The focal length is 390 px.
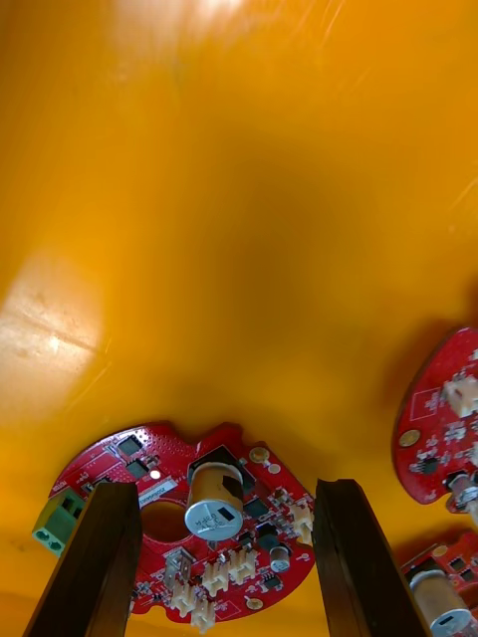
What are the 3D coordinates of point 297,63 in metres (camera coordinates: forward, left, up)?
(0.076, -0.013, 0.048)

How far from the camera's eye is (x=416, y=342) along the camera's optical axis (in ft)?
0.356

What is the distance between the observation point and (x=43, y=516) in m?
0.119

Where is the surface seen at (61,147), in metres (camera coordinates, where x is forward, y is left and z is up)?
(0.082, 0.035, 0.034)

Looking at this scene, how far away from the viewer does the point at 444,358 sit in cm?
9.4

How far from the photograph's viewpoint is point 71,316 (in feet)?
0.329

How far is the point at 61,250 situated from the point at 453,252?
0.095 m

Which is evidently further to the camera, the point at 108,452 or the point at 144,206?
the point at 108,452

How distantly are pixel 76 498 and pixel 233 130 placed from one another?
0.388 feet

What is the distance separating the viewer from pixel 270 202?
89 millimetres

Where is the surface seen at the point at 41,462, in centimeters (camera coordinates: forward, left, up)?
(12.4, 6.0, -4.9)

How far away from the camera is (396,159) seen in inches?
3.36

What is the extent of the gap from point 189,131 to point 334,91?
0.100 feet

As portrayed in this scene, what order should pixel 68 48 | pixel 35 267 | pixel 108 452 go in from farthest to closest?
pixel 108 452 → pixel 35 267 → pixel 68 48

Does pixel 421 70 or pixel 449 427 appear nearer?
pixel 421 70

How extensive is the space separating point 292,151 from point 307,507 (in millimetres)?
105

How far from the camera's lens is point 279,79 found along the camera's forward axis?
0.253 feet

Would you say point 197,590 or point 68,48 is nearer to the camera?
point 68,48

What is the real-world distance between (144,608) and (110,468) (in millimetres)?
68

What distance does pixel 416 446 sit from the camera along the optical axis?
0.353 feet

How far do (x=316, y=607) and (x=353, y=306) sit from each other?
154mm

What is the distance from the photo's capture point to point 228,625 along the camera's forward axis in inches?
6.99

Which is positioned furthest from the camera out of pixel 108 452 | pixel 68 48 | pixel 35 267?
pixel 108 452
